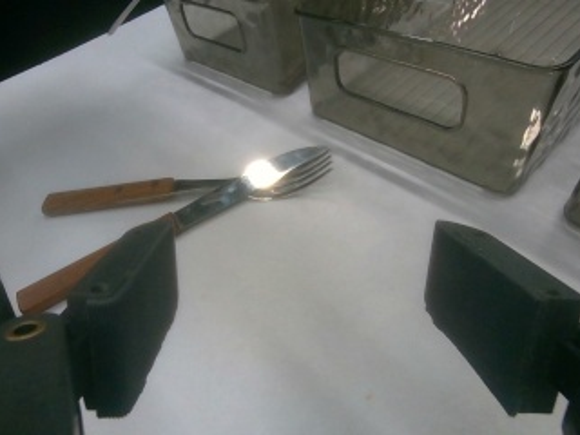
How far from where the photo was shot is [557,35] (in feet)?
1.031

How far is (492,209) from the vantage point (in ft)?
0.711

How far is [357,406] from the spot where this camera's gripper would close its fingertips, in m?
0.089

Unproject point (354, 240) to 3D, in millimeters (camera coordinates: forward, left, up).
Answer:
(217, -35, -12)

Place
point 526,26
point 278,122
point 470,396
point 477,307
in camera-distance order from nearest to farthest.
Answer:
1. point 477,307
2. point 470,396
3. point 278,122
4. point 526,26

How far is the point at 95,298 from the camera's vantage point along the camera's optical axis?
0.211 ft

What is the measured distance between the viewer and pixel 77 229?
0.255m

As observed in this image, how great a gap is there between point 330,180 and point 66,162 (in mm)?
217

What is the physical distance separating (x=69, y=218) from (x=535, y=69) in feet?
0.910

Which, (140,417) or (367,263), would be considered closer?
(140,417)

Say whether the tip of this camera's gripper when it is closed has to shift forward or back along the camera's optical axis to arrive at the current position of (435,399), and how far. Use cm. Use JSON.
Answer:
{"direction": "forward", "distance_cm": 4.7}

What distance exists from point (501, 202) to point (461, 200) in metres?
0.020

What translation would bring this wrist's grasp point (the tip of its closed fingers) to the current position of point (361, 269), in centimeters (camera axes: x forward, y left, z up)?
(9.1, -3.4, -2.0)

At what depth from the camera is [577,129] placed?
24.7 centimetres

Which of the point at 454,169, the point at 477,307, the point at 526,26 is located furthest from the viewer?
the point at 526,26

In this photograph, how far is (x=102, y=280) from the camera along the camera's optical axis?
0.070 m

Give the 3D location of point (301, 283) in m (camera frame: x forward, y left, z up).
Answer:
(0.204, -0.006, -0.034)

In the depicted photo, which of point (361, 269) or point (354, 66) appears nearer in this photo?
point (361, 269)

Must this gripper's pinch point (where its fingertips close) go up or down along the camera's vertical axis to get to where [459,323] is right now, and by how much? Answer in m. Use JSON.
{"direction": "down", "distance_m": 0.017}

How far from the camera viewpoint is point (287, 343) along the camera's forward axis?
0.183m

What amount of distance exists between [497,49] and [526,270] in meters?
0.299

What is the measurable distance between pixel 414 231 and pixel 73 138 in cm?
28.9

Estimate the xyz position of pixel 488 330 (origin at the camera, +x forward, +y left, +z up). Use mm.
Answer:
(80, -39, -23)

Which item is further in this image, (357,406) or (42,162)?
(42,162)

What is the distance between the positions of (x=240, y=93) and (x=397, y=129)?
0.152 metres

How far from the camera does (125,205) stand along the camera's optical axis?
262 mm

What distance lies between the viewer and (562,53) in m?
0.298
